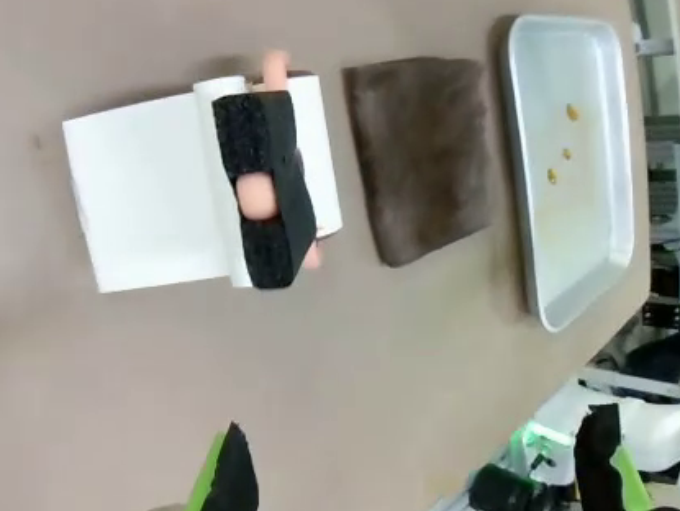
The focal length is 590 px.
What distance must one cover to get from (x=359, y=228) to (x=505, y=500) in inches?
23.94

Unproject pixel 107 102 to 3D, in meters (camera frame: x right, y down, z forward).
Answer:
(-0.139, -0.090, 0.329)

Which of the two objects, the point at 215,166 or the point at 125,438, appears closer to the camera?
the point at 215,166

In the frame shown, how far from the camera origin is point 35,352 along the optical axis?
1.023 ft

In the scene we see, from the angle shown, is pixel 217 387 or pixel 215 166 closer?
pixel 215 166

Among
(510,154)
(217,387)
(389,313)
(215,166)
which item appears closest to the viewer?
(215,166)

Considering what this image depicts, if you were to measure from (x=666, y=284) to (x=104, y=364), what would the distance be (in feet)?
6.708

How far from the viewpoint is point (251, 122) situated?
228mm

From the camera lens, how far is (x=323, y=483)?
472 mm

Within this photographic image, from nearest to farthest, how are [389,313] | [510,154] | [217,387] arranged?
1. [217,387]
2. [389,313]
3. [510,154]

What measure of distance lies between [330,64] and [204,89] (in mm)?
178

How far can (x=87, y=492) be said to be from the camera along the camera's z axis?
1.105ft

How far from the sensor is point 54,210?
0.314m

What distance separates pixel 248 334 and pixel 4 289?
0.172 m

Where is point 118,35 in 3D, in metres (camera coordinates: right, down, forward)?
(-0.135, -0.133, 0.328)

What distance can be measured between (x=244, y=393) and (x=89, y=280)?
0.464 feet

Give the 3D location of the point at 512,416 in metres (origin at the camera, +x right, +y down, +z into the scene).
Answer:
(0.201, 0.191, 0.663)

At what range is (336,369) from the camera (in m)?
0.470

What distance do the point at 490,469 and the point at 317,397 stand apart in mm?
561

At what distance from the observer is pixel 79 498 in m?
0.333

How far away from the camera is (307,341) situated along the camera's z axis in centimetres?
44.7

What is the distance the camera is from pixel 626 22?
82.2cm
